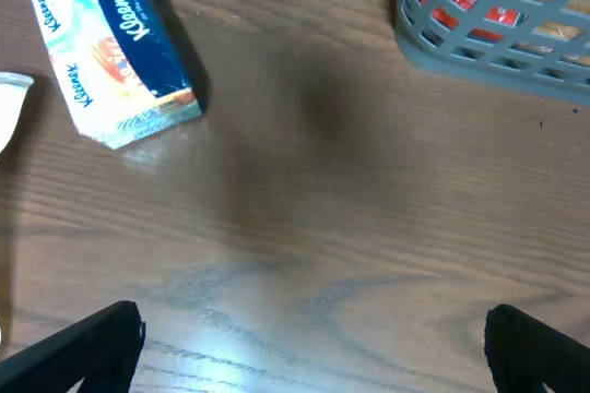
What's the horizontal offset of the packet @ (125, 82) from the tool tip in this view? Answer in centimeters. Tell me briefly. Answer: That's 12 cm to the left.
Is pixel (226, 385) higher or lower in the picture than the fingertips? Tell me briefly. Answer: In the picture, pixel (226, 385) appears lower than the fingertips.
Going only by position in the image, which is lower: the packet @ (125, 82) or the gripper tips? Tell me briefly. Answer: The gripper tips are lower in the image.
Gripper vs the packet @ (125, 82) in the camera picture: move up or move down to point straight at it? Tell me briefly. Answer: The gripper should go up.
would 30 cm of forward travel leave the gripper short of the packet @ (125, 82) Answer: no
